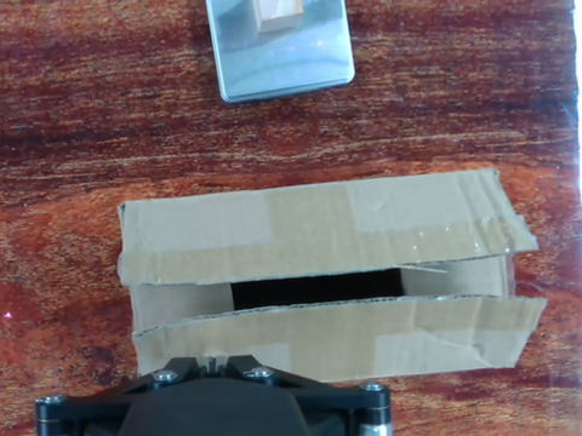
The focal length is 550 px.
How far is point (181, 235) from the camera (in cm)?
29.3
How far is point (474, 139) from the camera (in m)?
0.445
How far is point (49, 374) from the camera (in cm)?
45.4
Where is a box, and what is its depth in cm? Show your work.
Location: (434, 225)
Endpoints: (132, 298), (508, 267)
Apparent size = √((508 − 132)² + (298 − 267)²) = 377 px
True size ≈ 20.9 cm
Depth = focal length × true size / apparent size = 550 × 20.9 / 377 = 30.5 cm
